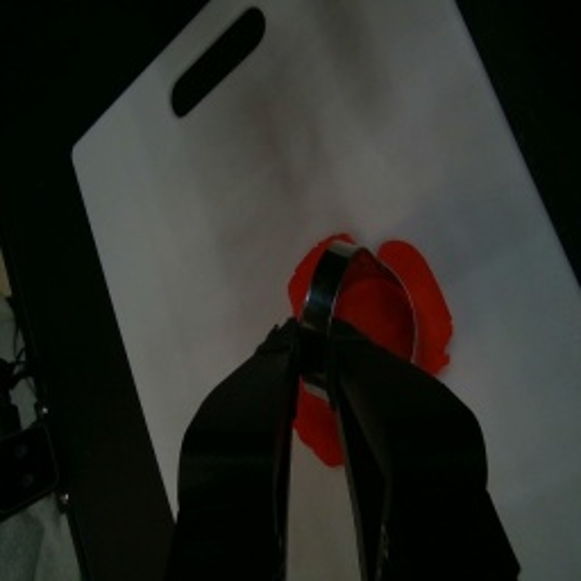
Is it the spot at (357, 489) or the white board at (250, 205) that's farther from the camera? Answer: white board at (250, 205)
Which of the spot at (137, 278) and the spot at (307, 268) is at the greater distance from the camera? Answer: spot at (137, 278)
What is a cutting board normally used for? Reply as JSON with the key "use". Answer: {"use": "providing a surface for cutting and preparing food"}
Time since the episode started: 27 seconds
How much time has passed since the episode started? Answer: 27 seconds have passed since the episode started.
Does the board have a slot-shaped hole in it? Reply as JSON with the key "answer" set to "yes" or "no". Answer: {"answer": "yes"}
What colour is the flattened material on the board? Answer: The flattened material is red.
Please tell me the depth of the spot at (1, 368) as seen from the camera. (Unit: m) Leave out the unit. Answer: 0.301
